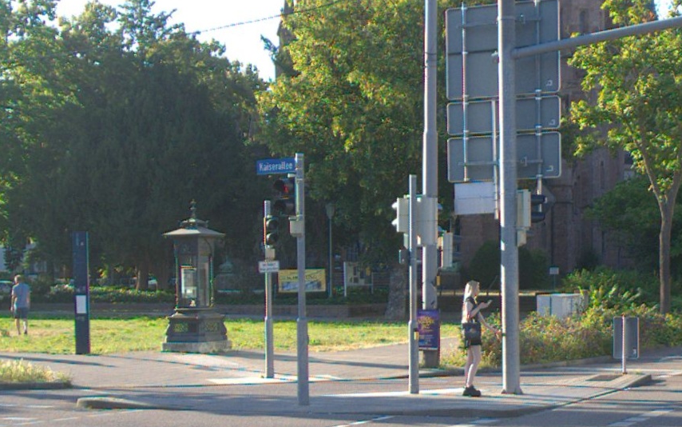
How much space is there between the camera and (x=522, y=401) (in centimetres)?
1908

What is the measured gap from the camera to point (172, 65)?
229 feet

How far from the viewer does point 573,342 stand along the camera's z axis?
3133 centimetres

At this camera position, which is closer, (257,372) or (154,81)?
(257,372)

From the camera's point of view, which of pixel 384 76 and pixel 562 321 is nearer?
pixel 562 321

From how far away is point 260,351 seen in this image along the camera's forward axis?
33.2 metres

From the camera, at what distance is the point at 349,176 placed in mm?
56974

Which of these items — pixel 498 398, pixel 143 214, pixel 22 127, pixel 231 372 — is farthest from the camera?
pixel 22 127

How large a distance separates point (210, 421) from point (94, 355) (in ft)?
50.4

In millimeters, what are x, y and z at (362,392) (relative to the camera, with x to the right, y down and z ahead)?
(366, 2910, 22001)

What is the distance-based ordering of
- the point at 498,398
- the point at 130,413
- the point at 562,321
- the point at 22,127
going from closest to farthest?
the point at 130,413
the point at 498,398
the point at 562,321
the point at 22,127

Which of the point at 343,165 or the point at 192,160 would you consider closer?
the point at 343,165

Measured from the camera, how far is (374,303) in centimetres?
6146

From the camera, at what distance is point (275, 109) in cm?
6236

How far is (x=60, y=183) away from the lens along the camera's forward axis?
6359cm

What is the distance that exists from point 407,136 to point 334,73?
4.52m

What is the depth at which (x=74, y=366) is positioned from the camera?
2874 centimetres

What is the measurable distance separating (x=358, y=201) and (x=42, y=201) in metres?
17.7

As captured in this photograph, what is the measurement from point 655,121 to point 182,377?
944 inches

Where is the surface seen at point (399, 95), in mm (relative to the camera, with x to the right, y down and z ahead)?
(2328, -4428, 51298)

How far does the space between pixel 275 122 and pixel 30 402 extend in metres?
34.9

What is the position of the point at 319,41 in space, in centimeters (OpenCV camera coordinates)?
(-85, -666, 5335)

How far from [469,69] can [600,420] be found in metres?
7.52
